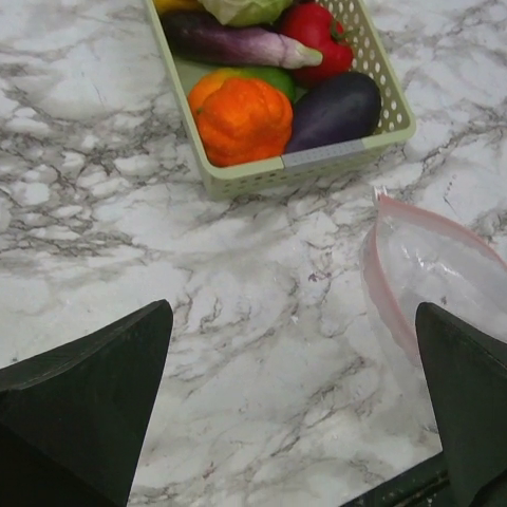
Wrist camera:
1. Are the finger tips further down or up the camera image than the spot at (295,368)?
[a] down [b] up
b
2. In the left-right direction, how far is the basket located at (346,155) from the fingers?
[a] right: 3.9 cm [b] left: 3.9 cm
a
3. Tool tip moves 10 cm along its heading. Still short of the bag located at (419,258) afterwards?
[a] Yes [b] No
a
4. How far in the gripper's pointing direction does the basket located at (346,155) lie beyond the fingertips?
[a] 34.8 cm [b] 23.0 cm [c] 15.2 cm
b
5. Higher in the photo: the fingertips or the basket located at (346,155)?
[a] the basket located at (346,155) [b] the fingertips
a
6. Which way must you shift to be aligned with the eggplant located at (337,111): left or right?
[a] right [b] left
a
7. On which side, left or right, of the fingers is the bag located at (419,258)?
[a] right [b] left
a
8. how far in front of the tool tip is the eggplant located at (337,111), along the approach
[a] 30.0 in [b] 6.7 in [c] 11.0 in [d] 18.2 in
c
